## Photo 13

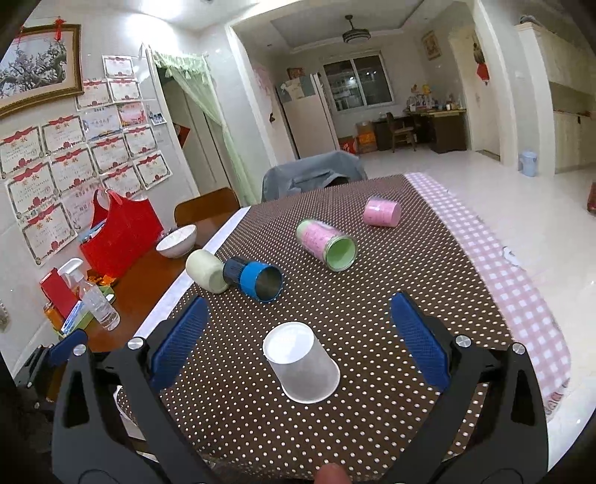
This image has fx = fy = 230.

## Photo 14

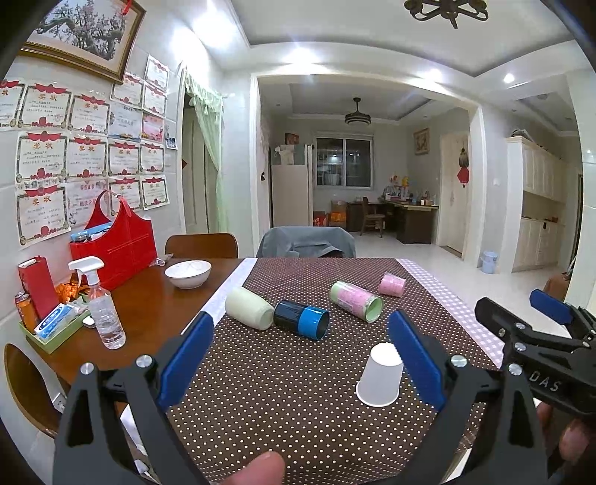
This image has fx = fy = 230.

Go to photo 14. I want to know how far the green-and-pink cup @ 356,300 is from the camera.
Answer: Maybe 51.6 centimeters.
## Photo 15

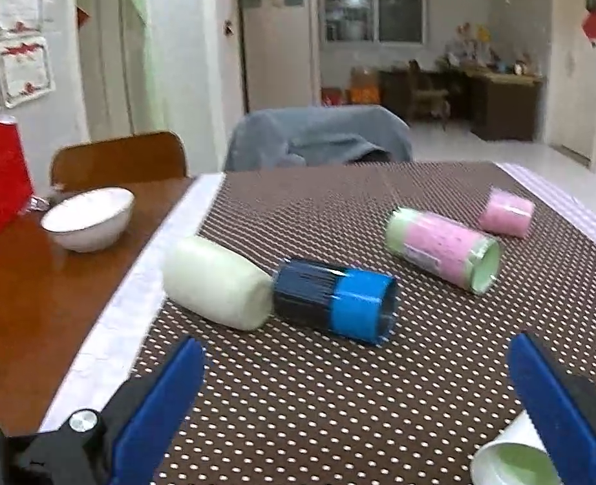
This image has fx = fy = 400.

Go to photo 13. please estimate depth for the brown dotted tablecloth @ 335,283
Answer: Close to 38.4 centimeters.
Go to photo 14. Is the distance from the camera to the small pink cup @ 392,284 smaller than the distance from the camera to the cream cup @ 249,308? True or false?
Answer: false
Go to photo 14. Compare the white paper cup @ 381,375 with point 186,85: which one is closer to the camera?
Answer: The white paper cup @ 381,375, I think.
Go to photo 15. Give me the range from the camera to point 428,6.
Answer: 425.2 centimeters from the camera.
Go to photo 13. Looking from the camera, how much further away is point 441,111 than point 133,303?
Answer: Estimated 231.5 centimeters.
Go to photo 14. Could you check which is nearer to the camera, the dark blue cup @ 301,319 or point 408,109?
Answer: The dark blue cup @ 301,319 is nearer the lens.
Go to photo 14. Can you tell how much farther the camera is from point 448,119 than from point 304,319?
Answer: About 249.1 centimeters.
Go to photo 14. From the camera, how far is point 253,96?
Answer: Approximately 218.3 centimeters.
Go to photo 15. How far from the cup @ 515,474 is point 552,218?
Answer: Best guess: 47.9 centimeters.
